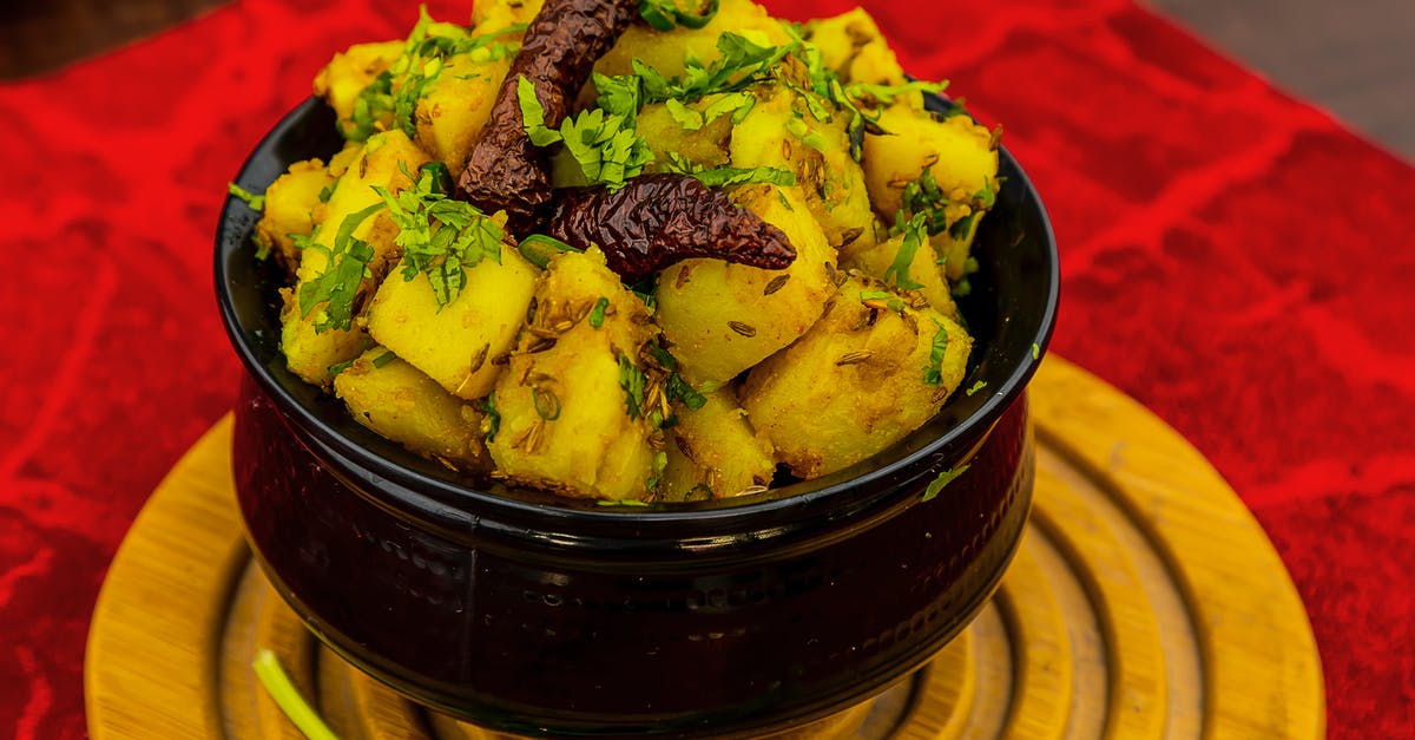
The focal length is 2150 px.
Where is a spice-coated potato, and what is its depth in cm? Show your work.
Pixel: (314, 259)
Opposite edges: (300, 374), (396, 131)
Span in pixels = sqrt((396 - 300)^2 + (374 - 131)^2) = 261 px
Physical span ≈ 4.3 cm
Distance from the camera = focal length * physical span / span in pixels = 2150 * 4.3 / 261 = 35.4 cm
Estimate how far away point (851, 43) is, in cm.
39.2
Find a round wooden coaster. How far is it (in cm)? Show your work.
Pixel: (1027, 663)
Opposite edges: (93, 629), (1290, 596)
Span in pixels = sqrt((1290 - 93)^2 + (629 - 596)^2) = 1197 px
Physical span ≈ 23.7 cm
Distance from the camera = focal length * physical span / span in pixels = 2150 * 23.7 / 1197 = 42.6 cm
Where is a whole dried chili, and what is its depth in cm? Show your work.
Pixel: (664, 227)
Opposite edges: (551, 213), (788, 241)
Span in pixels = sqrt((788 - 551)^2 + (241 - 213)^2) = 239 px
Physical span ≈ 3.7 cm
Distance from the camera = focal length * physical span / span in pixels = 2150 * 3.7 / 239 = 33.3 cm
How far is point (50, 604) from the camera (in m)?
0.443
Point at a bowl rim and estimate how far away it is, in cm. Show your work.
Pixel: (616, 516)
Opposite edges: (248, 374), (989, 425)
Span in pixels = sqrt((989 - 248)^2 + (425 - 374)^2) = 743 px
Physical span ≈ 11.5 cm
Distance from the camera = focal length * physical span / span in pixels = 2150 * 11.5 / 743 = 33.3 cm
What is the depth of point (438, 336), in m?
0.328
